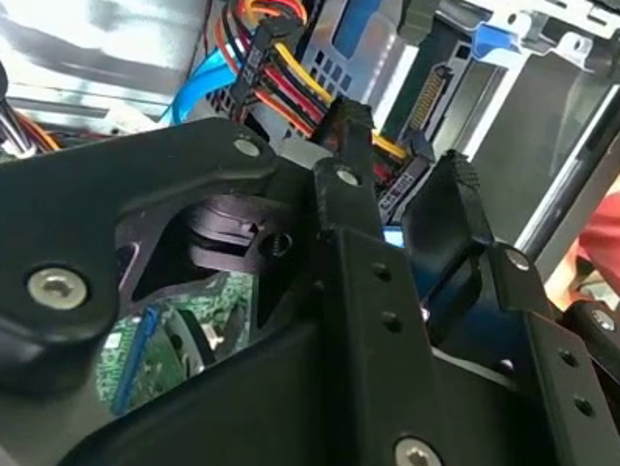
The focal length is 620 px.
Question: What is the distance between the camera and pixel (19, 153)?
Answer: 0.22 m

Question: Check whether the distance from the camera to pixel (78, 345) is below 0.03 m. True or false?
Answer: False

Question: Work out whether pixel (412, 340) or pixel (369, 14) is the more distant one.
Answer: Pixel (369, 14)

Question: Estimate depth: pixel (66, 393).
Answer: 0.07 m

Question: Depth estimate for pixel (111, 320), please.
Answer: 0.07 m

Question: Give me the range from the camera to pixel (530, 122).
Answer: 0.25 m

